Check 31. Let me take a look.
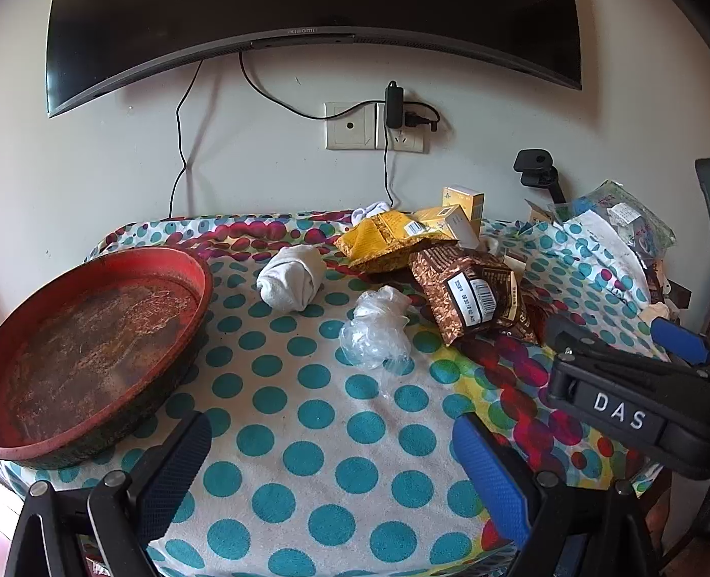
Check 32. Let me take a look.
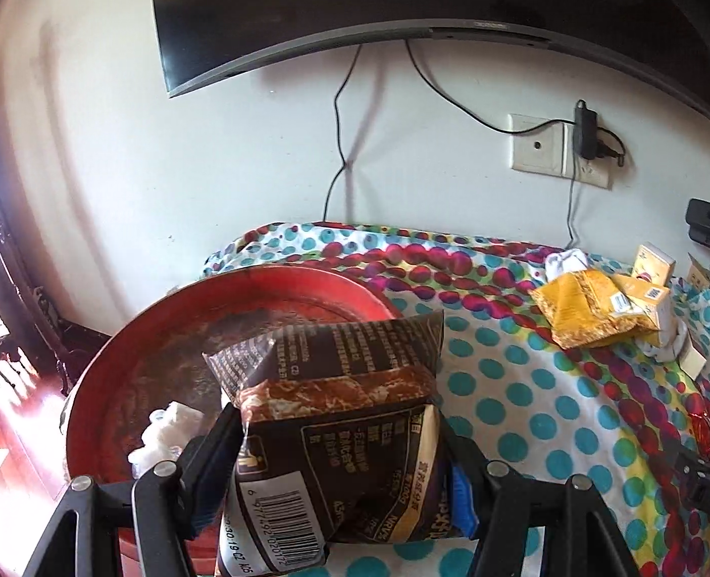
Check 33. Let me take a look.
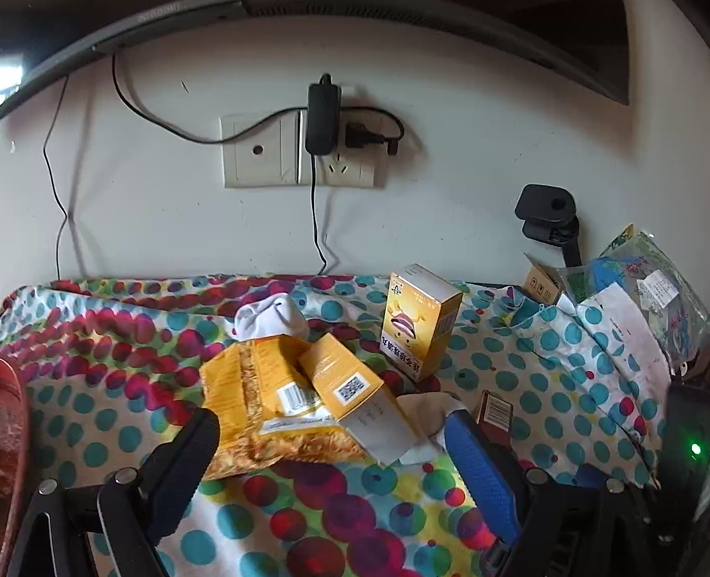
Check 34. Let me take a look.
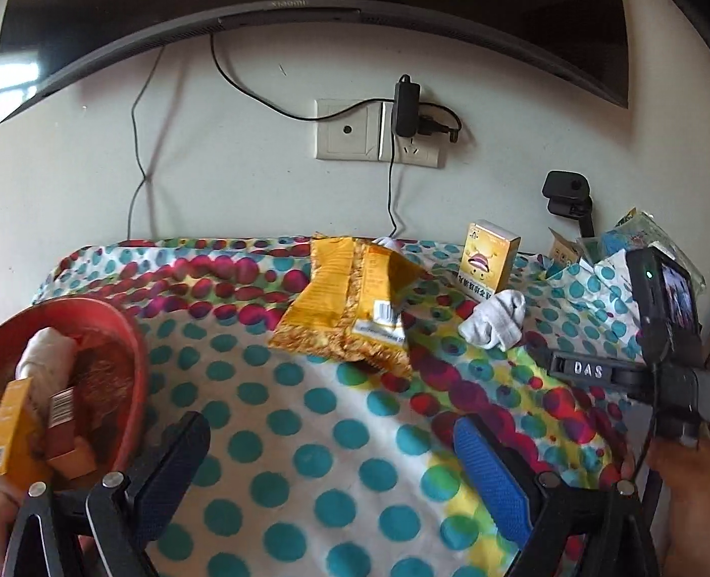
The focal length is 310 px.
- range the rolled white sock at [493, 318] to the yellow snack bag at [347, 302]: 5 inches
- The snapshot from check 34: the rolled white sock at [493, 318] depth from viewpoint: 10 inches
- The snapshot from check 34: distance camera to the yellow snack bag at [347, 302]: 10 inches
